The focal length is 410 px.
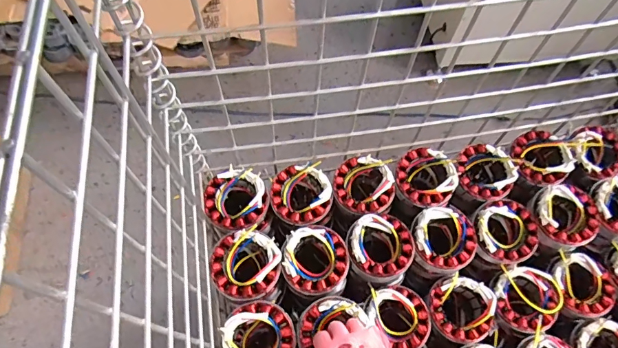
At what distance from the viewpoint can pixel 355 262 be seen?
0.533 metres

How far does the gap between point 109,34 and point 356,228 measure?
2.678ft

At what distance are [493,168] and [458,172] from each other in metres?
0.080

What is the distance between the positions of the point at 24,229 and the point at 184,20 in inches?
24.48

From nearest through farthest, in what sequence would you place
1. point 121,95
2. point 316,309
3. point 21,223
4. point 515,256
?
point 121,95, point 316,309, point 515,256, point 21,223

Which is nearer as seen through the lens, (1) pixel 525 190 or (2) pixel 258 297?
(2) pixel 258 297

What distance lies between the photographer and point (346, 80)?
4.134ft

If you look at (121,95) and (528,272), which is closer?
(121,95)

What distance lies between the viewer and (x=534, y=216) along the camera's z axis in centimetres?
57.3

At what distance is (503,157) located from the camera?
594mm

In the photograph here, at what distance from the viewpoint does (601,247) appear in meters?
0.617

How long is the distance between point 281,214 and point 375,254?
0.155m

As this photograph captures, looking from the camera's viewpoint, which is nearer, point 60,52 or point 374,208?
point 374,208

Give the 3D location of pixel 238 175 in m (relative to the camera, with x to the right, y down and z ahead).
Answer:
(-0.095, 0.001, 0.557)

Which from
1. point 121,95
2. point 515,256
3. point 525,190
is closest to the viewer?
point 121,95

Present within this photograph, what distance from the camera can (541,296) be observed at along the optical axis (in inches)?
22.09

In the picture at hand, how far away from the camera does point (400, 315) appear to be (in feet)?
1.902

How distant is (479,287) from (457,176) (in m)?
0.152

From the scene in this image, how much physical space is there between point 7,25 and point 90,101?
1003mm

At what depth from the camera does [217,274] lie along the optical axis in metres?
0.507

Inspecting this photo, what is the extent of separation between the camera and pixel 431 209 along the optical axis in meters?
0.558

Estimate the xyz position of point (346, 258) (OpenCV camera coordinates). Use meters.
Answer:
(0.048, 0.109, 0.532)

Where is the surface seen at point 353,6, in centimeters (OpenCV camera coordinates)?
(15.0, -56.5, 138.8)
